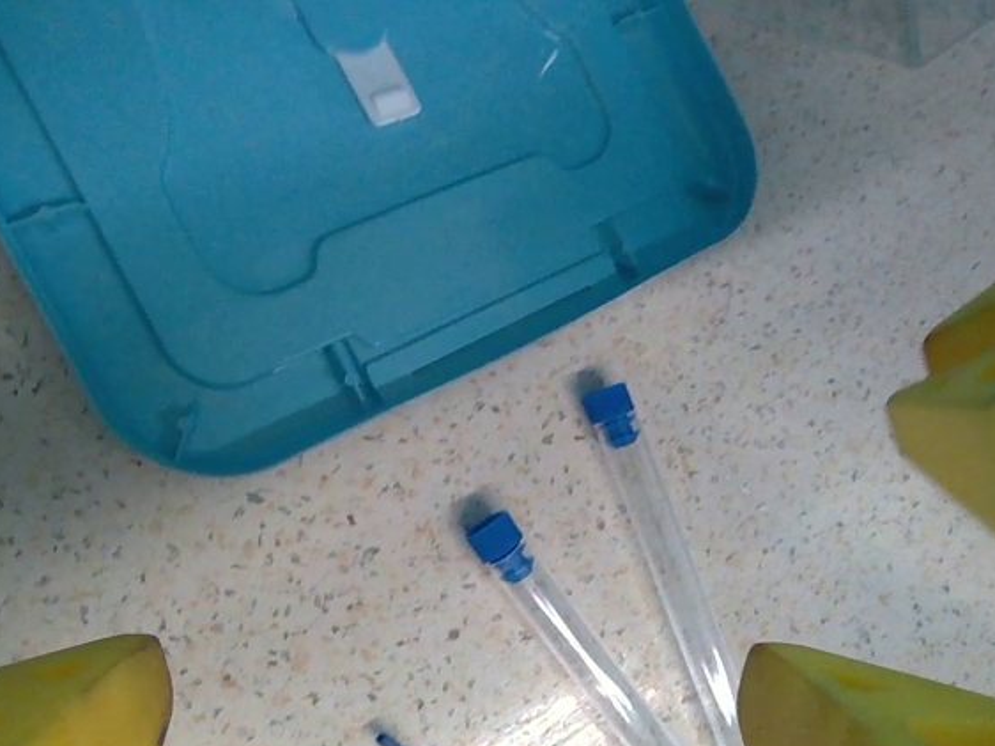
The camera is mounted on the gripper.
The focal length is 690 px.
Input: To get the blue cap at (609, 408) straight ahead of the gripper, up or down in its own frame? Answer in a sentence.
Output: It's down in the gripper's frame.
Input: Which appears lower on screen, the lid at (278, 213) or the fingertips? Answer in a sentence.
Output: The fingertips are lower in the frame.
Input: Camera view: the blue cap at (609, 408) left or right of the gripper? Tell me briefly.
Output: Easy: right.
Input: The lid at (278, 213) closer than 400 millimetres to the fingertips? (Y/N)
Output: Y
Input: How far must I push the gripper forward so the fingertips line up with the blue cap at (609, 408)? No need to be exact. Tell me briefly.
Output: Approximately 141 millimetres.
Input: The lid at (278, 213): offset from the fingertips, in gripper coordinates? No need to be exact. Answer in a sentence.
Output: Move 54 millimetres left, 35 millimetres up and 149 millimetres forward.
